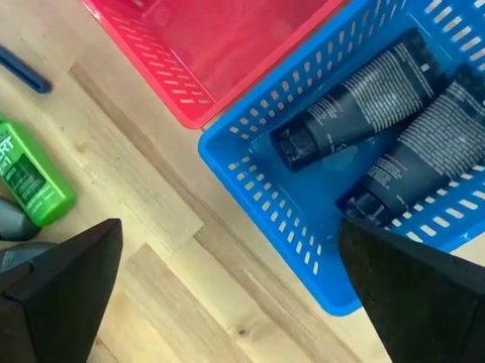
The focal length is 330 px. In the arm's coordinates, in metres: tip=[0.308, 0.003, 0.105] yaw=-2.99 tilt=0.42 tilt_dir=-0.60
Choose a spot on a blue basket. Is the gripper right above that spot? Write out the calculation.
Blue basket: at (290, 202)
Where the gripper would land: (266, 204)
Offset right in the picture: about 0.010 m
Offset up in the picture: about -0.003 m
Picture right, in the arm's axes = (cos(yaw), sin(yaw)) = (cos(-2.99), sin(-2.99)) = (-0.989, -0.151)
Picture up, in the arm's axes = (-sin(yaw), cos(yaw)) = (0.151, -0.989)
Move = offset right * picture right + offset up * picture up = 0.010 * (-0.989, -0.151) + (-0.003) * (0.151, -0.989) = (-0.010, 0.001) m
New position = tip + move = (0.308, 0.003) + (-0.010, 0.001) = (0.298, 0.004) m
Distance to move = sqrt((-0.010)^2 + 0.001^2) = 0.010 m
Lined up (within 0.02 m)? 0.010 < 0.02, so yes
